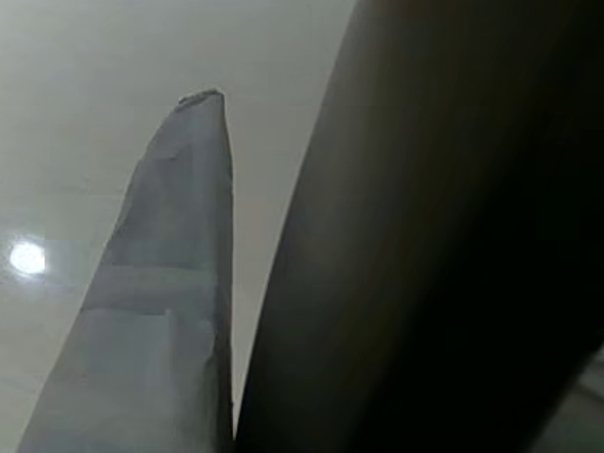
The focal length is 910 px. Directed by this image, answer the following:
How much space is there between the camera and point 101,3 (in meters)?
0.571

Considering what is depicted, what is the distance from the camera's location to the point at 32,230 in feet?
1.470

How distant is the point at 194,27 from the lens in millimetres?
555

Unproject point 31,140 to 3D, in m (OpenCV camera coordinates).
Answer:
(-0.152, -0.048, 0.491)

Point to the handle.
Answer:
(516, 148)

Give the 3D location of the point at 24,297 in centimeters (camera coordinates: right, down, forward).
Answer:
(-13.3, 3.4, 42.2)

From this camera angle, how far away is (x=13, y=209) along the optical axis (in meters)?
0.458

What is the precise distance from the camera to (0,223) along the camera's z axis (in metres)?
0.450

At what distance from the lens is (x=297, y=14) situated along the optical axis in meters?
0.559

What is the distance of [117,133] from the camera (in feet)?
1.626

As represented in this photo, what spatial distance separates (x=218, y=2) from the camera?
1.867 ft
